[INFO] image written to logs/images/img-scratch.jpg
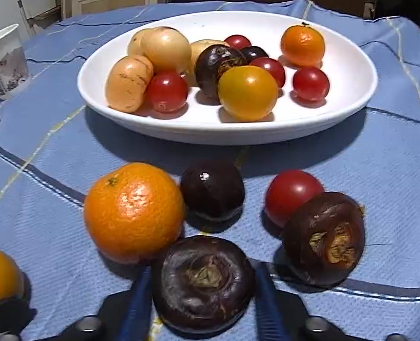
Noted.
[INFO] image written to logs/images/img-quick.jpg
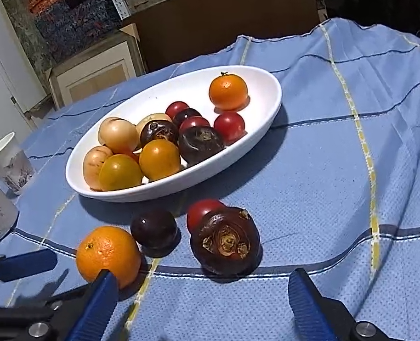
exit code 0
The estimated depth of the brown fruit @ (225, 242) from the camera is 6 inches.
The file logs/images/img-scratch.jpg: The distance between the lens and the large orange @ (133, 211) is 4 inches.
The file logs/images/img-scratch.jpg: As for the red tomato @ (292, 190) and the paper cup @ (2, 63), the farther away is the paper cup.
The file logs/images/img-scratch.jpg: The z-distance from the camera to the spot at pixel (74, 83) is 11 inches.
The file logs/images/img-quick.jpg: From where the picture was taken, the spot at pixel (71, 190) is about 13 inches away.
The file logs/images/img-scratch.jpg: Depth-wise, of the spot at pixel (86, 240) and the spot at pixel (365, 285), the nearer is the spot at pixel (365, 285).
